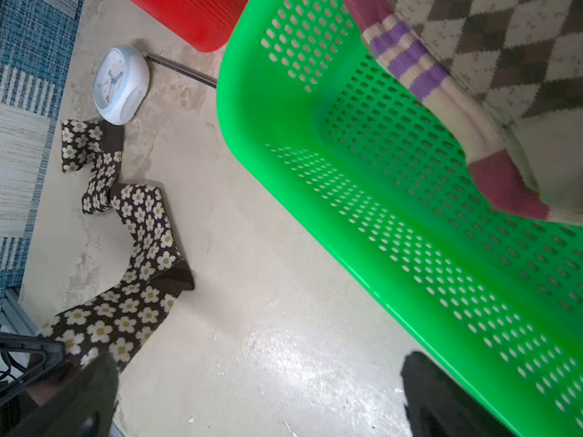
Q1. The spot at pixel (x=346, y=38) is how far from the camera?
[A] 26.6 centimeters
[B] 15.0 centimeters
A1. A

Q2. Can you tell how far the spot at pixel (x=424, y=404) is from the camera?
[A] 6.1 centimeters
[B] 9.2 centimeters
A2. B

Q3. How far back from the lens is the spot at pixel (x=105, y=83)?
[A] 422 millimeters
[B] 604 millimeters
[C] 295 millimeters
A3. A

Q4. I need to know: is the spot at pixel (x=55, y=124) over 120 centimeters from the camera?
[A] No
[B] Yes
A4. A

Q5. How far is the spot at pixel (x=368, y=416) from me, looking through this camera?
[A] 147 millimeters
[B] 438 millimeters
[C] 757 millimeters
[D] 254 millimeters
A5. D

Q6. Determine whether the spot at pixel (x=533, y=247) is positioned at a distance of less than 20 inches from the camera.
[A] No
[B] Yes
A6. B

